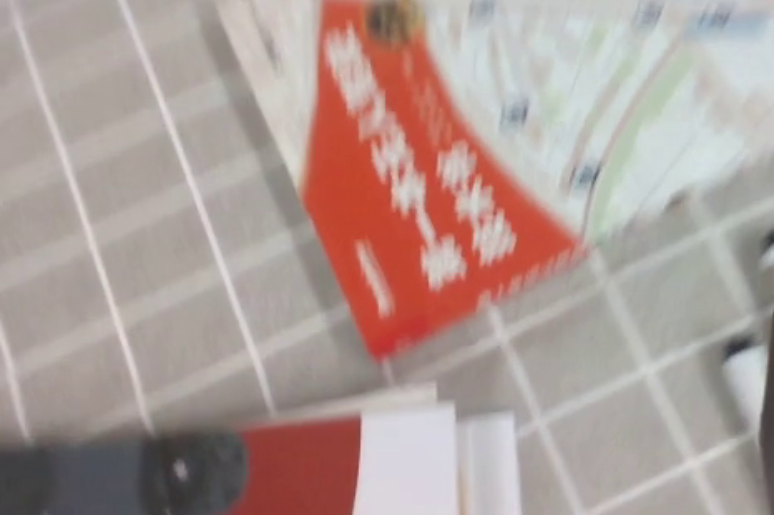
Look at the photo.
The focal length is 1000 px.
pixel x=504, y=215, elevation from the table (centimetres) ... 1.5
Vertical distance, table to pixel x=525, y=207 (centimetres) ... 1.5
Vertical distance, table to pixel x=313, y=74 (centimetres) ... 1.7
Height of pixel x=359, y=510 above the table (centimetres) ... 1.8
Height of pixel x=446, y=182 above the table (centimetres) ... 1.6
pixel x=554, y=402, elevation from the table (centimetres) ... 0.0
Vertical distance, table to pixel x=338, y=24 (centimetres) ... 1.7
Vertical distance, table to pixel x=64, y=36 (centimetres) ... 0.0
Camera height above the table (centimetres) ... 41.3
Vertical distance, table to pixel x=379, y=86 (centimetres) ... 1.7
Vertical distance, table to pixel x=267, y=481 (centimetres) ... 1.6
